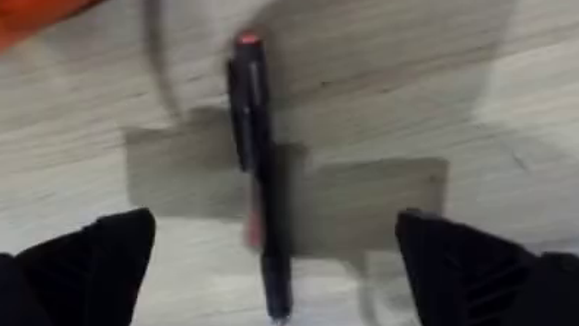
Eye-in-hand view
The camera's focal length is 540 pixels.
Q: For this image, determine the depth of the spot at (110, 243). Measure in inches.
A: Looks like 6.8 in.
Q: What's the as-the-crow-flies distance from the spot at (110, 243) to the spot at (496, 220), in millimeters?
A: Somewhere around 154 mm.
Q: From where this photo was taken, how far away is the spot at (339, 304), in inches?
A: Estimated at 9.9 in.
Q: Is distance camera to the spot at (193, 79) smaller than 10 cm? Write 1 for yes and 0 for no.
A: 0
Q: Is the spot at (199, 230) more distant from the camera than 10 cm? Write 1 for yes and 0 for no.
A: 1
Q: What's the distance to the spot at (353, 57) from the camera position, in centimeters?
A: 20.5 cm.
